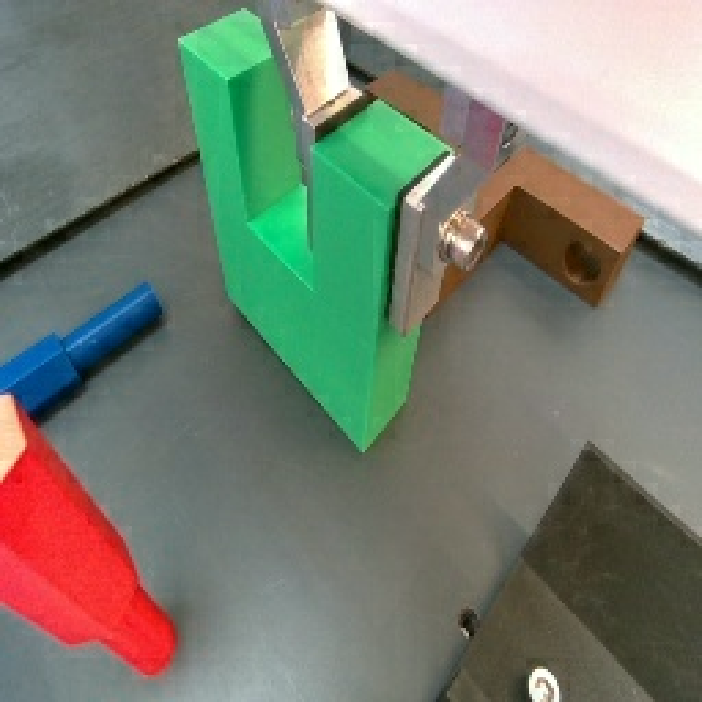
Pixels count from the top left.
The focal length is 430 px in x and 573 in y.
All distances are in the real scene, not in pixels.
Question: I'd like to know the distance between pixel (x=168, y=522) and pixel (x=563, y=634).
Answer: Approximately 6.0 in.

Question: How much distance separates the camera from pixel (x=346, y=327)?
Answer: 6.4 in.

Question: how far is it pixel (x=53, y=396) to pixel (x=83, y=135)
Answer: Roughly 5.4 in.

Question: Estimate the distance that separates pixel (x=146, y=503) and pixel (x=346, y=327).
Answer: Roughly 4.0 in.

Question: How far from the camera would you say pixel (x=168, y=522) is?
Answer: 6.9 in.

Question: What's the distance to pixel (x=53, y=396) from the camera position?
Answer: Approximately 7.7 in.

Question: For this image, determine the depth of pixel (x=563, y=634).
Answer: 5.8 in from the camera.

